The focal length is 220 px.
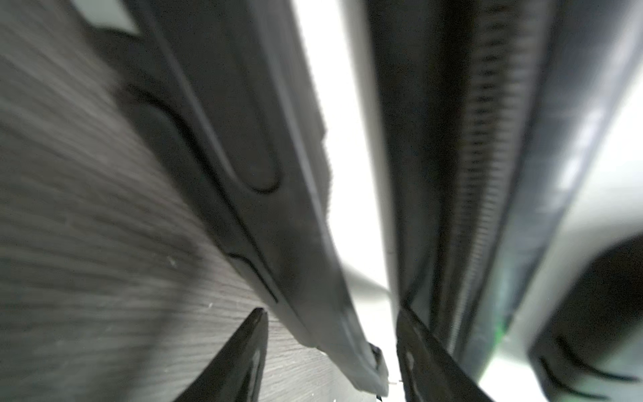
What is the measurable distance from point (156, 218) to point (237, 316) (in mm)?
71

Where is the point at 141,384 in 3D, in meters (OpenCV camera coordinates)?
(-0.067, 0.064, 0.080)

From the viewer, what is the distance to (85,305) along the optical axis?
6.7 centimetres

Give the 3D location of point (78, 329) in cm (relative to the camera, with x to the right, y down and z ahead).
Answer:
(-7.3, 3.7, 6.5)

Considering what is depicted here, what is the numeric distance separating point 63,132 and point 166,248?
0.05 metres

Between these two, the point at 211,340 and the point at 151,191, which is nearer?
the point at 151,191

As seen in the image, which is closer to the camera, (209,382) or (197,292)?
(209,382)

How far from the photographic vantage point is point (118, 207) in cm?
7.6

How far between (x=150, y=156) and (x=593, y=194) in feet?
0.42

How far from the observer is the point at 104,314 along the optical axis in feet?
0.23

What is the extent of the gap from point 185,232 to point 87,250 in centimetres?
3.3

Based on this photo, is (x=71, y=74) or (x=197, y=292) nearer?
(x=71, y=74)

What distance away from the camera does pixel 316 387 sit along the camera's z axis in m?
0.23

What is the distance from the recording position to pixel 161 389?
86mm

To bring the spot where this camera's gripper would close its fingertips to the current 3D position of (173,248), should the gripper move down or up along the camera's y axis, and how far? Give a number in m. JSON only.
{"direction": "up", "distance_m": 0.029}

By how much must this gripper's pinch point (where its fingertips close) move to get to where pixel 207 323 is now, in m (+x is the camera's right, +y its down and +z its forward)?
(-0.057, 0.007, 0.014)

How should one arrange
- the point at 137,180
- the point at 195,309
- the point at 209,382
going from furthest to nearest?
the point at 195,309
the point at 137,180
the point at 209,382

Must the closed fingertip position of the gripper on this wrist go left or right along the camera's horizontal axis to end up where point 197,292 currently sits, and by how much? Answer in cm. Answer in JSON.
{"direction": "left", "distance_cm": 6.0}

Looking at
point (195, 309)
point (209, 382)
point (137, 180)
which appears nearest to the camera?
point (209, 382)

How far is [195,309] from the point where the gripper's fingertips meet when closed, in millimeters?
60

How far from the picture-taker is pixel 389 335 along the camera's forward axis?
116 mm

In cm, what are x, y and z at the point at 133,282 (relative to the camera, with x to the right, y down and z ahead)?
(-6.9, 2.9, 7.9)

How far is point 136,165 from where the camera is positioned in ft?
0.27

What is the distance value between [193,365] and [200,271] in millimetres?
38

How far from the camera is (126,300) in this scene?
0.08 meters

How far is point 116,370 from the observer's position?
73mm

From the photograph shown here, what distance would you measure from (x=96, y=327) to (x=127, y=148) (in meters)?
0.05
